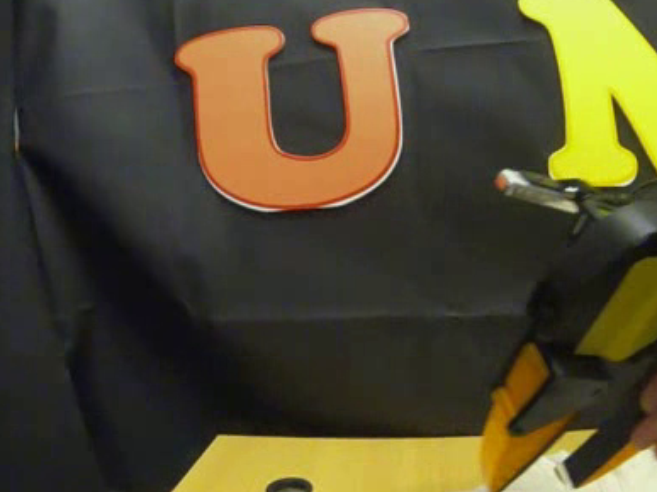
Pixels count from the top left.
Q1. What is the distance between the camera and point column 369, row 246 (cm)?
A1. 65.5

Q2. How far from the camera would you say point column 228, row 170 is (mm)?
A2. 684

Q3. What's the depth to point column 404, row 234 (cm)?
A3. 64.7

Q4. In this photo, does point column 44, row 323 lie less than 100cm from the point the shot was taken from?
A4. Yes.

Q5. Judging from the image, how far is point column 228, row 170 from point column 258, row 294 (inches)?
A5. 7.3

